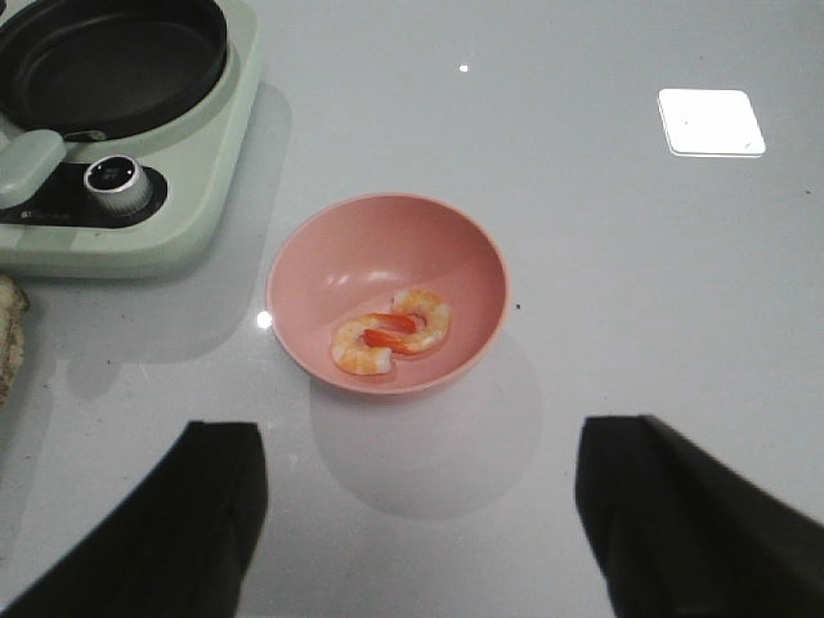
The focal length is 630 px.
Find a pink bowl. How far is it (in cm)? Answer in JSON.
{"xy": [370, 247], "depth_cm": 40.4}
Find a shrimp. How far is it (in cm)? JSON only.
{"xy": [419, 303], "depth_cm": 40.0}
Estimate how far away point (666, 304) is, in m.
0.417
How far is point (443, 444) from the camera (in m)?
0.365
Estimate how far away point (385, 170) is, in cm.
48.7
